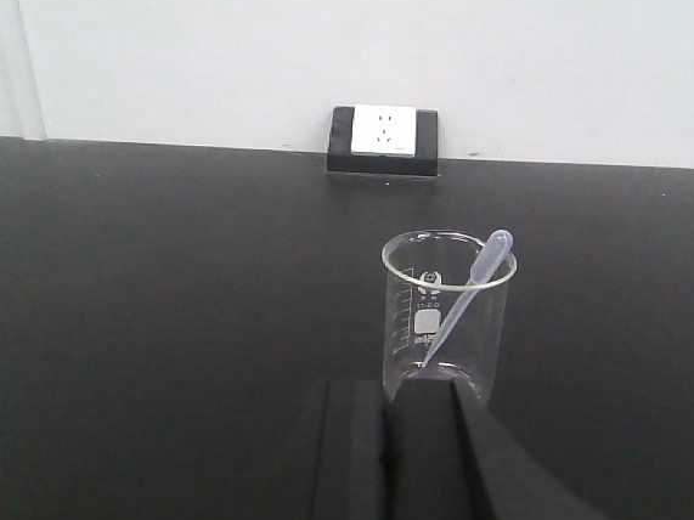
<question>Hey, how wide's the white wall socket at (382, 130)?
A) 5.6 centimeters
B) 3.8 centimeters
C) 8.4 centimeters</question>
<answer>C</answer>
